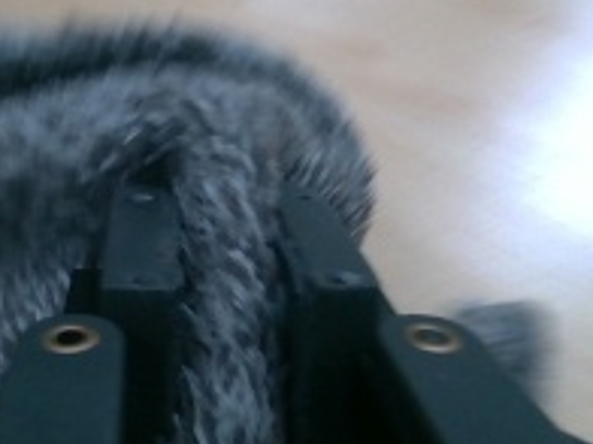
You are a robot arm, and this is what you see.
Q: Say which is more distant from the camera: the point at (549, 240) or the point at (204, 282).
A: The point at (549, 240).
Q: What distance is the point at (313, 261) from the camera at?
A: The point at (313, 261) sits about 8.1 cm away.
Q: what depth is the point at (31, 188) at
A: Estimated at 11.5 cm.
Q: camera to the point at (4, 246) distance pls
A: Approximately 12.0 cm.
Q: Give me the direct distance from the point at (549, 240) to the point at (313, 261).
A: They're about 12.2 cm apart.
Q: Give me the range from the camera to the point at (485, 285).
A: That's 17.3 cm.
Q: What's the camera's distance to the point at (476, 28)?
A: It's roughly 24.4 cm from the lens.
Q: Q: distance between the point at (4, 246) and the point at (31, 188)?
A: Roughly 1.4 cm in a straight line.
